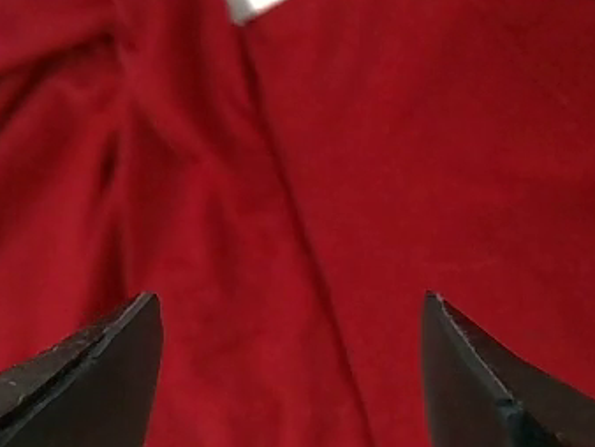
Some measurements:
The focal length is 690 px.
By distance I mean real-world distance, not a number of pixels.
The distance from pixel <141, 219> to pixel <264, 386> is 0.081 m.
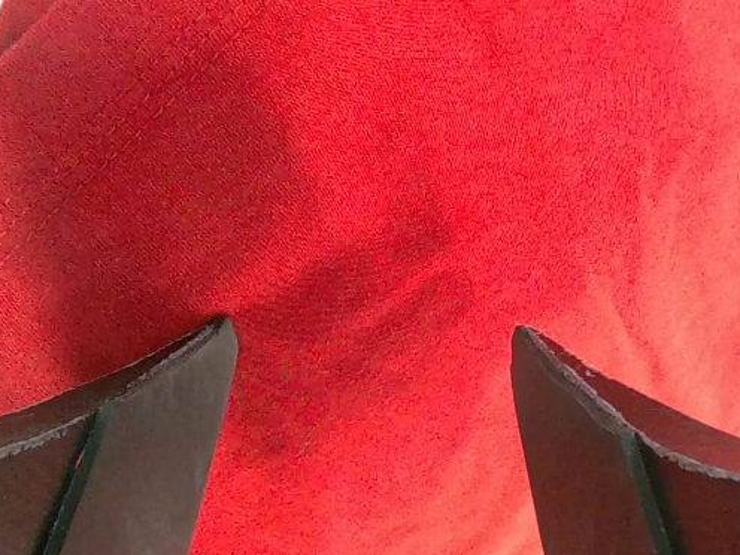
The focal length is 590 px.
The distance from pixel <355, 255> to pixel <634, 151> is 0.091 m.
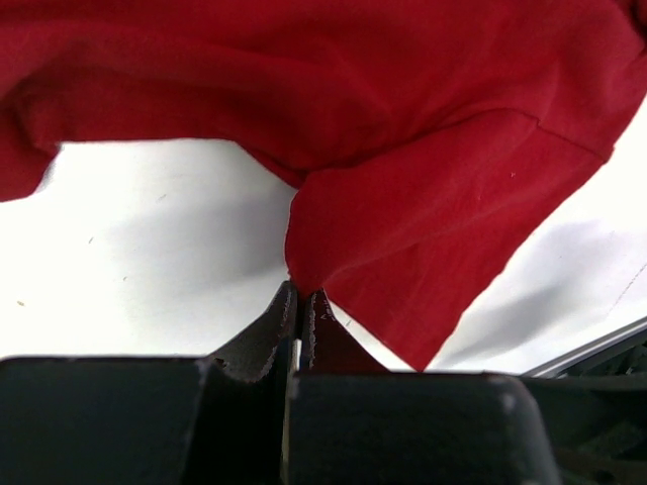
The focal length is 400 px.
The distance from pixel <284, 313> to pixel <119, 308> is 0.092 m.
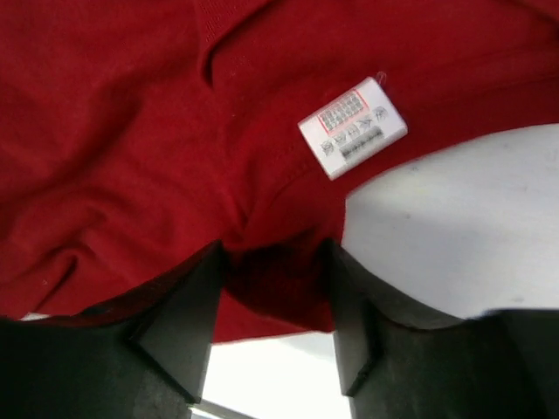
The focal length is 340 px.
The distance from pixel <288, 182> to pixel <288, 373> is 0.118 m.
